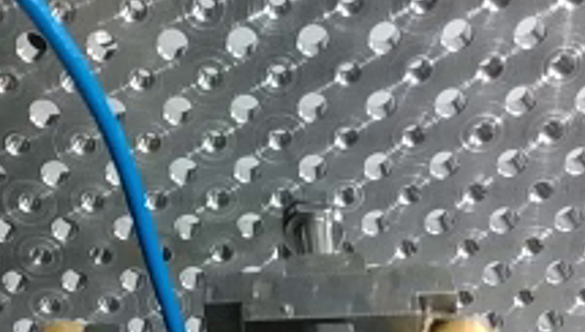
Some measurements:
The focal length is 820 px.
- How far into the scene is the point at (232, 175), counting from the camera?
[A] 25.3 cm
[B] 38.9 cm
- A
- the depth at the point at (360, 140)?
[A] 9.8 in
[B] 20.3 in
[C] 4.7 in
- A
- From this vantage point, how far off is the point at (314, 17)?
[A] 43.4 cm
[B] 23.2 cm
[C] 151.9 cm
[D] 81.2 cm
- B
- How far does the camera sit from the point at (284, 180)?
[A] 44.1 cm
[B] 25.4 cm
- B
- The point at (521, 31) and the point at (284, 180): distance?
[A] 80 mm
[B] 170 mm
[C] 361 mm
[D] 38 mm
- A
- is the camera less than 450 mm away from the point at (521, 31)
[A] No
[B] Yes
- B
